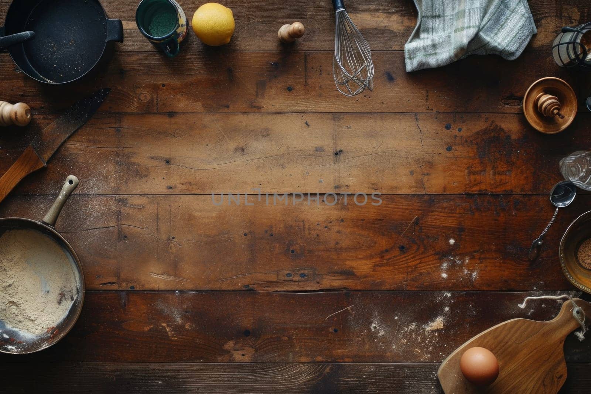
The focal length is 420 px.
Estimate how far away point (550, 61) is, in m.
0.63
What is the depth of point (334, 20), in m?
0.63
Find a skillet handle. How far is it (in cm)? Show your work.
Location: (60, 201)
Opposite edges: (47, 224), (74, 177)
Size in the image = sqrt((74 - 47)^2 + (224 - 177)^2) = 54 px
Actual size ≈ 7.3 cm
Depth = focal length * actual size / size in the image = 420 * 7.3 / 54 = 56.8 cm
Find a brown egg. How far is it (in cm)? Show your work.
Location: (479, 366)
Opposite edges: (464, 352), (494, 380)
Size in the image = sqrt((494 - 464)^2 + (380 - 352)^2) = 41 px
Actual size ≈ 5.6 cm
Depth = focal length * actual size / size in the image = 420 * 5.6 / 41 = 57.4 cm
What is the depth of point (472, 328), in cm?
62.8
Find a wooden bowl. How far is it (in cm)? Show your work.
Location: (563, 98)
Opposite edges: (546, 133), (554, 77)
Size in the image = sqrt((554 - 546)^2 + (133 - 77)^2) = 57 px
Actual size ≈ 8.4 cm
Depth = focal length * actual size / size in the image = 420 * 8.4 / 57 = 61.9 cm
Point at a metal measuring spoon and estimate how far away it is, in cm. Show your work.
Location: (559, 202)
Opposite edges: (530, 259), (569, 181)
Size in the image = sqrt((569 - 530)^2 + (259 - 181)^2) = 87 px
Actual size ≈ 13.0 cm
Depth = focal length * actual size / size in the image = 420 * 13.0 / 87 = 62.8 cm
